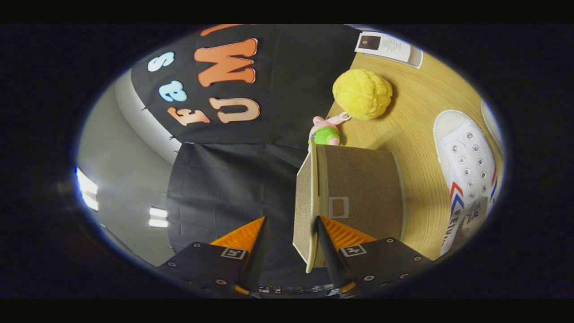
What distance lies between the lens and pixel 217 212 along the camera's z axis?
37.23 inches

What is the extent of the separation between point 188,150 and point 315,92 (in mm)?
1198

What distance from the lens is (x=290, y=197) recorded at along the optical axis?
110.3 centimetres

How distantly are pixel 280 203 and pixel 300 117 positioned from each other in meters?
0.71

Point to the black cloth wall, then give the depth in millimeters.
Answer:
(233, 189), 1048 millimeters

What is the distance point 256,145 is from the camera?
3.937ft

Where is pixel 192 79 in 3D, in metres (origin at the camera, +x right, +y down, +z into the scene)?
(-0.549, -0.557, 0.523)

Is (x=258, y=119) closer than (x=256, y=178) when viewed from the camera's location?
Yes

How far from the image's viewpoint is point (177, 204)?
89.1 cm

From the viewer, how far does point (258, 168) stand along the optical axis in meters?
1.16

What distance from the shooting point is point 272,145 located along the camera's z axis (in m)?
1.20

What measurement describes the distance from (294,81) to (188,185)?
1139 millimetres

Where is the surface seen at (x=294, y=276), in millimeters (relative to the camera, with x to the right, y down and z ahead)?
(21, 897, 771)

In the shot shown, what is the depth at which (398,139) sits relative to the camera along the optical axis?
20.7 centimetres

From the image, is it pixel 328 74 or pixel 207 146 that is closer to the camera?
pixel 328 74

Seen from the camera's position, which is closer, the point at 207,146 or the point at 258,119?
the point at 258,119

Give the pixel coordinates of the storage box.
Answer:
(358,193)

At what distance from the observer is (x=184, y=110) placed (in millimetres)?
740

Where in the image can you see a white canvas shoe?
[466,175]

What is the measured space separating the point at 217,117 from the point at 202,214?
81.8 centimetres
